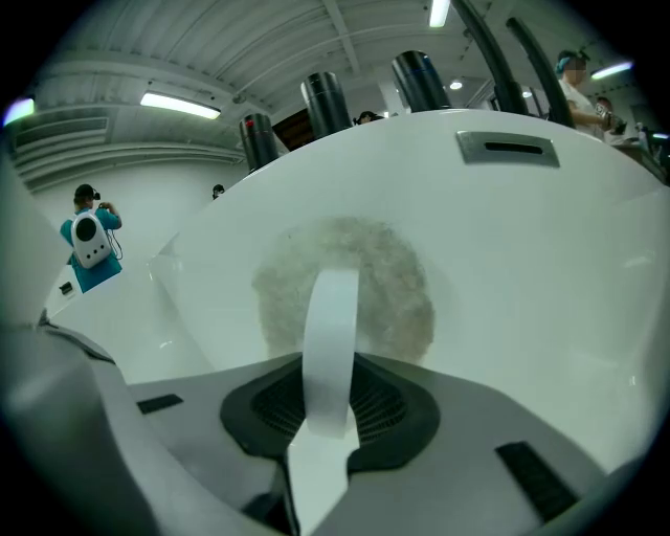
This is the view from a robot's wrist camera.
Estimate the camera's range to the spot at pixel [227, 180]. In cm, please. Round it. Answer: Approx. 280 cm.
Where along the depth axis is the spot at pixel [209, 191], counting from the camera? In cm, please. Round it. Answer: Approx. 242 cm.
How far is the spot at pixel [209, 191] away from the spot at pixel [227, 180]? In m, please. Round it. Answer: Approx. 0.58 m.
